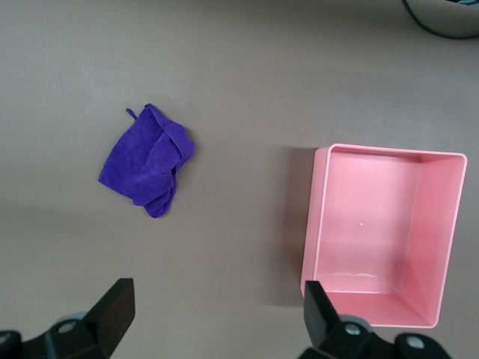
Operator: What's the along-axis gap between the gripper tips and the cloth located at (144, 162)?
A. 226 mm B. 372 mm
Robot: B
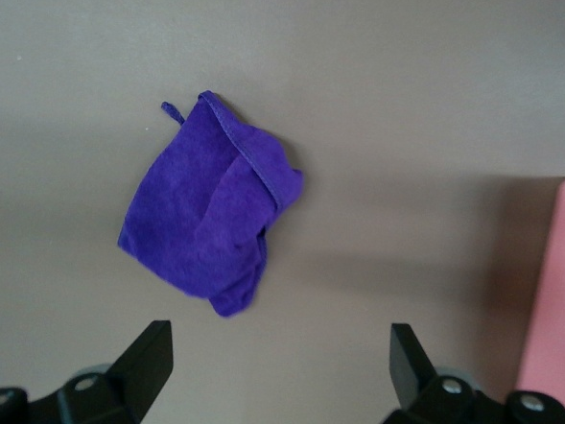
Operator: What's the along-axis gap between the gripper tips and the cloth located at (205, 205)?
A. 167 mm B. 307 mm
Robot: A
